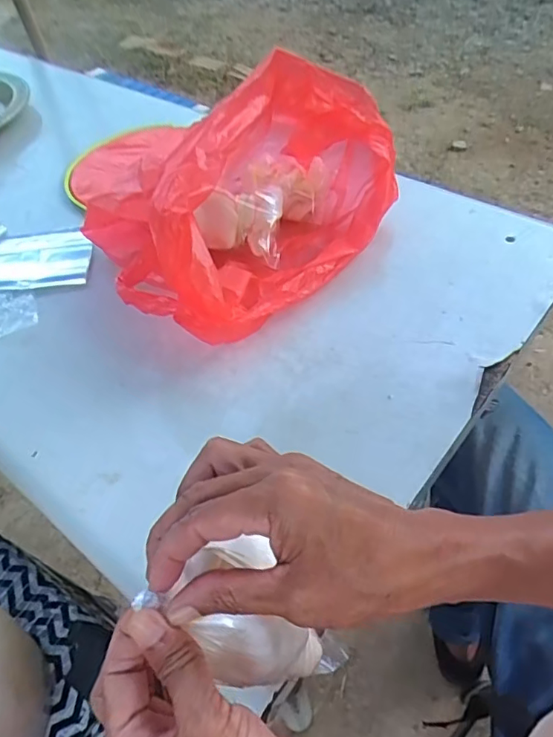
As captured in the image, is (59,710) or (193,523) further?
(59,710)

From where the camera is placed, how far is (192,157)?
50.0 cm

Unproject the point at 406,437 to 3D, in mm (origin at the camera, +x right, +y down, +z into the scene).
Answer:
(112, 60, 462)

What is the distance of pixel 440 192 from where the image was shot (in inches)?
26.61

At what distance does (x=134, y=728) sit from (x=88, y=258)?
0.526 m

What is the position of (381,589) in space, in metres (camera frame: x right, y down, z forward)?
(0.048, 0.101, 0.246)

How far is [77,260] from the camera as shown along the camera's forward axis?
0.650 meters

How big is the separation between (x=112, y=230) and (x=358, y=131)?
31.0cm

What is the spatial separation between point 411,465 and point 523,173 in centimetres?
173.9

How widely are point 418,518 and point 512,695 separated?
0.298 m

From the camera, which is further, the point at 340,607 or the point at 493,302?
the point at 493,302

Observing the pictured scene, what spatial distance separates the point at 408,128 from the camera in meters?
2.267

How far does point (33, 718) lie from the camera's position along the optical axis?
1.672 ft

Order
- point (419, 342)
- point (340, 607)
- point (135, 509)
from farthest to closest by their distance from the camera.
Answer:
point (419, 342) > point (135, 509) > point (340, 607)

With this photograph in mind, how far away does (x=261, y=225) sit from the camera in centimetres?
61.0

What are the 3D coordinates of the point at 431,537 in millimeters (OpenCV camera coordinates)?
(77, 84, 269)

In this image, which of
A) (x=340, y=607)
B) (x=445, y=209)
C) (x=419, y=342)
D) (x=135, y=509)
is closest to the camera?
(x=340, y=607)

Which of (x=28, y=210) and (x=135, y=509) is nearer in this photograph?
(x=135, y=509)

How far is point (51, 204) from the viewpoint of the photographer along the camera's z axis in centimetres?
75.6

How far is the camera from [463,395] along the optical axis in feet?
1.572

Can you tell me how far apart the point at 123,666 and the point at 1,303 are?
0.473 metres

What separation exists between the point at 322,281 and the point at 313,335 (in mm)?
64

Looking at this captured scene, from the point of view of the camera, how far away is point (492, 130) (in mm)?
2102
